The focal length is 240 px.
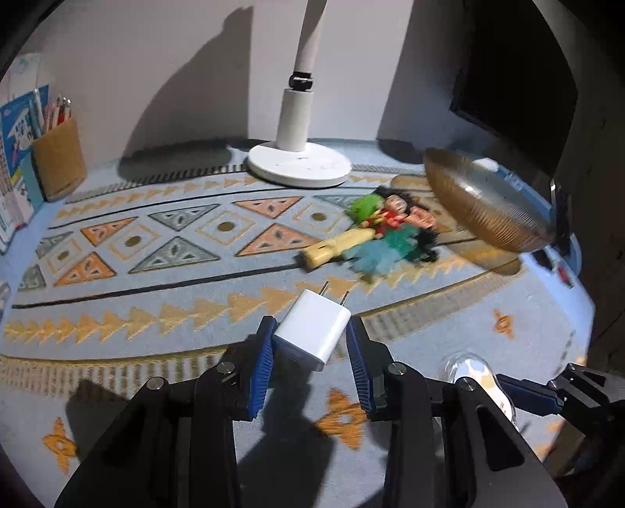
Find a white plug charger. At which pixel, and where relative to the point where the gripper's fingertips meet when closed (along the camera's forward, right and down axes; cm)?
[311,330], offset (-3.0, 0.1, -0.5)

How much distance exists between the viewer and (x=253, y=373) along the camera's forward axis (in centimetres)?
7.6

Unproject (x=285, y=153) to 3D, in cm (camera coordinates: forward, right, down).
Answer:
(33.9, -3.7, -16.4)

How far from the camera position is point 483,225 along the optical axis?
239 mm

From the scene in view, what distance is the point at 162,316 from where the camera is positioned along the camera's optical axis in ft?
0.48

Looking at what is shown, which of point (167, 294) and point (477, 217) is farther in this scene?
point (477, 217)

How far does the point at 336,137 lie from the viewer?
1.425 feet

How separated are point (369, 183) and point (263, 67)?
26.4 centimetres

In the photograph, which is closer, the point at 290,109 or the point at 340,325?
the point at 340,325

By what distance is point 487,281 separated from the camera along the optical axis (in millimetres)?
232

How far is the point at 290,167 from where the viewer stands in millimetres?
304

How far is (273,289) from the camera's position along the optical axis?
0.18 m

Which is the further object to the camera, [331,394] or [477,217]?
[477,217]

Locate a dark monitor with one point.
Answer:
[516, 78]

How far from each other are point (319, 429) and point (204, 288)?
0.420 feet

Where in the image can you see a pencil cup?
(59, 160)

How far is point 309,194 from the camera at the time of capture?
0.29 meters

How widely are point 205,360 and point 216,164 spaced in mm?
290

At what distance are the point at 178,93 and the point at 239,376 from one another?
0.41 m

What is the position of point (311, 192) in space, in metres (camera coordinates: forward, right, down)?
(0.295, 0.002, -0.086)

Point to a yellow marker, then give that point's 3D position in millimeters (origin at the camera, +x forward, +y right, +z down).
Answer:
[323, 253], at (197, 11, -7)

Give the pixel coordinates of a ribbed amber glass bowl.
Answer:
(484, 203)
